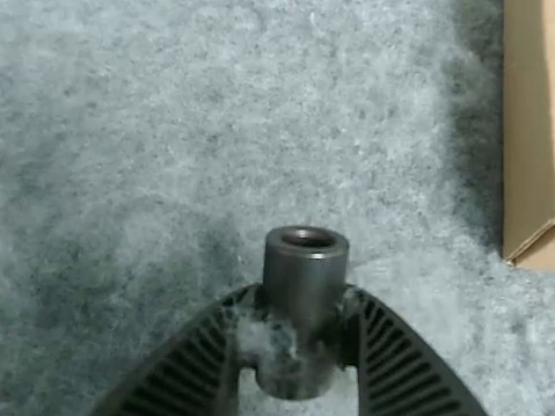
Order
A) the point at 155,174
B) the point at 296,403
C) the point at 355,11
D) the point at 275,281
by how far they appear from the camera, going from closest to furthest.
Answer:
1. the point at 275,281
2. the point at 296,403
3. the point at 155,174
4. the point at 355,11

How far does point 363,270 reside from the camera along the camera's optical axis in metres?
0.171

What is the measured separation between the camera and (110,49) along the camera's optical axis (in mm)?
207

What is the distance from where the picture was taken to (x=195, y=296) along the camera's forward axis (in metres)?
0.167

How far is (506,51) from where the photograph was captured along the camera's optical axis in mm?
205

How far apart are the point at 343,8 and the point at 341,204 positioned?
93mm

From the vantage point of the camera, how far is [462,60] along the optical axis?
0.690ft

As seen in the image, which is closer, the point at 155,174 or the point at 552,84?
the point at 552,84

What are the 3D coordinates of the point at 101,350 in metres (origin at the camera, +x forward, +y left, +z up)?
(0.159, 0.051, -0.042)

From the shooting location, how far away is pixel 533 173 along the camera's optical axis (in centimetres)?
15.7

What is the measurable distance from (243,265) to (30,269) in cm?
6.5

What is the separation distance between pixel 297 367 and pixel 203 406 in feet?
0.086

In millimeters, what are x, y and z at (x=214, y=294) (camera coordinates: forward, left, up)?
(167, 19, -27)

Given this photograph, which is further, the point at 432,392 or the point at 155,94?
the point at 155,94

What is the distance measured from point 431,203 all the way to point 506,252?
3.0 centimetres

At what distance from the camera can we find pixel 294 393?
11.1 cm

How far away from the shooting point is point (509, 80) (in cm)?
19.6

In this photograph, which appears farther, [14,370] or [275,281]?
[14,370]

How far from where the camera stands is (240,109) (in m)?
0.197

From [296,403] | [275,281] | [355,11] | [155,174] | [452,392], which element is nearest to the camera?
[452,392]

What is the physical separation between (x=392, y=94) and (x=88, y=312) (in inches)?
5.20

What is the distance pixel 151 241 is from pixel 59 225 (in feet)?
0.097

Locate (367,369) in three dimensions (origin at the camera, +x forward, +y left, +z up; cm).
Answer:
(9.7, -1.7, -3.0)
